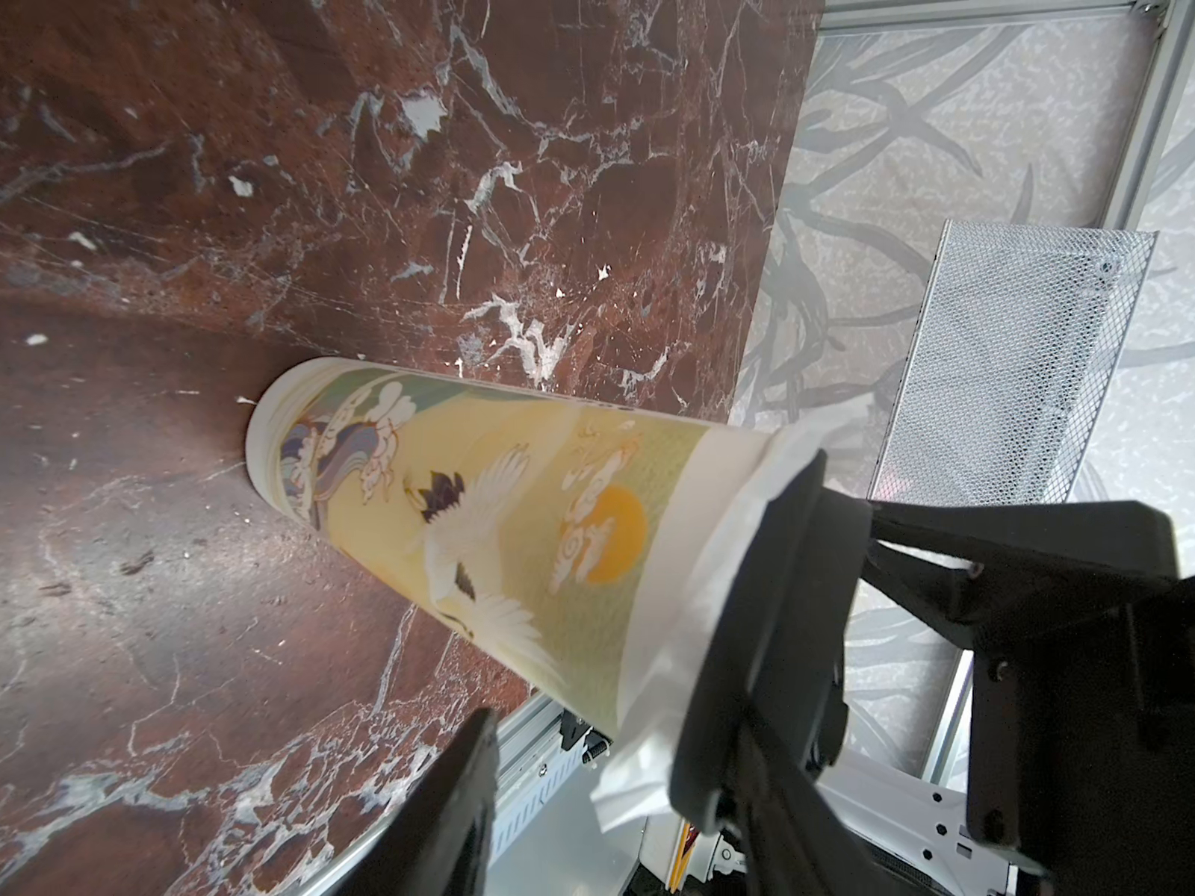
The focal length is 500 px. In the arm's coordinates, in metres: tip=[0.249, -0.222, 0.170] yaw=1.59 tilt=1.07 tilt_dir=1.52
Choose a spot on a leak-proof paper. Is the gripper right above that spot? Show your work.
Leak-proof paper: pixel (678, 667)
Spot straight below the gripper: (485, 657)
Gap right in the image ≈ 0.003 m
Gap up in the image ≈ 0.019 m
Image right, in the arm's axes = (cos(yaw), sin(yaw)) = (cos(1.59), sin(1.59)) = (-0.019, 1.000)
Image up, in the arm's axes = (-sin(yaw), cos(yaw)) = (-1.000, -0.019)
Move = gap right * image right + gap up * image up = 0.003 * (-0.019, 1.000) + 0.019 * (-1.000, -0.019) = (-0.019, 0.003) m
New position = tip + move = (0.249, -0.222) + (-0.019, 0.003) = (0.230, -0.219) m
Length of the move = sqrt((-0.019)^2 + 0.003^2) = 0.019 m
Lined up (within 0.02 m)? 0.019 < 0.02, so yes
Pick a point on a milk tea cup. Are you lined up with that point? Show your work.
Milk tea cup: pixel (508, 505)
Spot straight below the gripper: (485, 657)
Gap right in the image ≈ 0.015 m
Gap up in the image ≈ 0.028 m
Image right, in the arm's axes = (cos(yaw), sin(yaw)) = (cos(1.59), sin(1.59)) = (-0.019, 1.000)
Image up, in the arm's axes = (-sin(yaw), cos(yaw)) = (-1.000, -0.019)
Move = gap right * image right + gap up * image up = 0.015 * (-0.019, 1.000) + 0.028 * (-1.000, -0.019) = (-0.028, 0.014) m
New position = tip + move = (0.249, -0.222) + (-0.028, 0.014) = (0.221, -0.208) m
Length of the move = sqrt((-0.028)^2 + 0.014^2) = 0.031 m
Lined up (within 0.02 m)? 0.031 >= 0.02, so no
